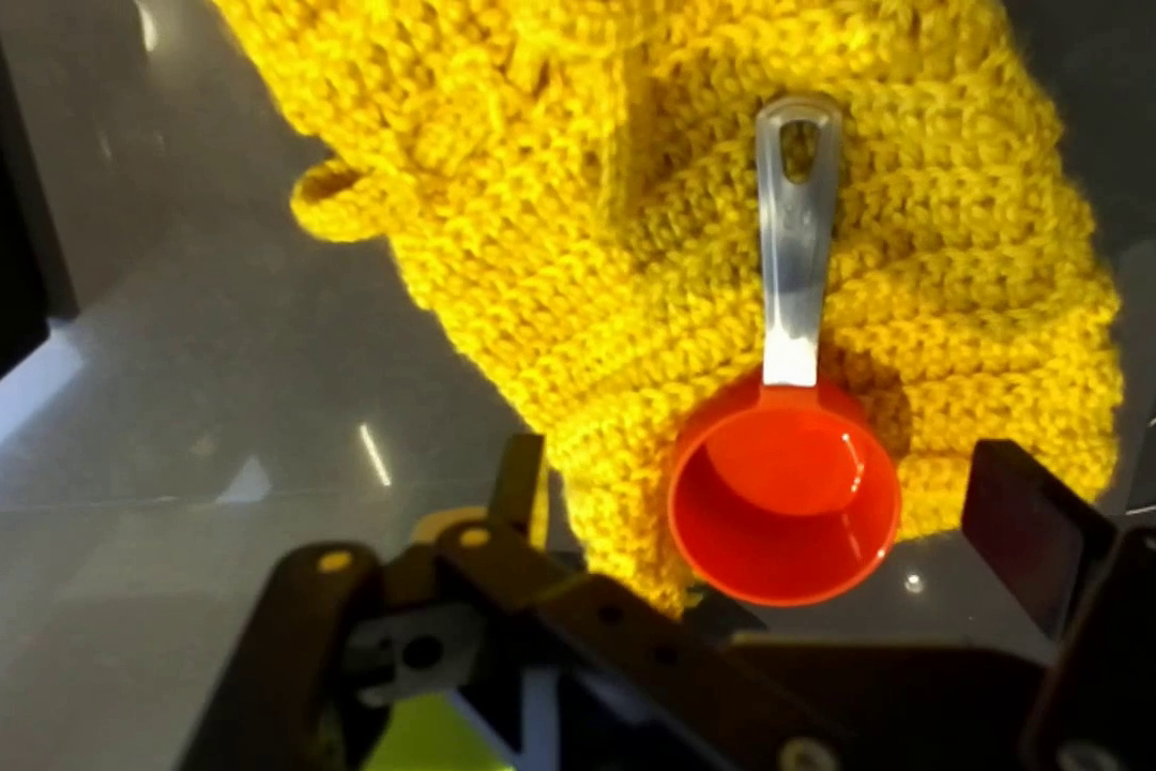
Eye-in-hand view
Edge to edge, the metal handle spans 17 mm.
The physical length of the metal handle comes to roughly 70 mm.
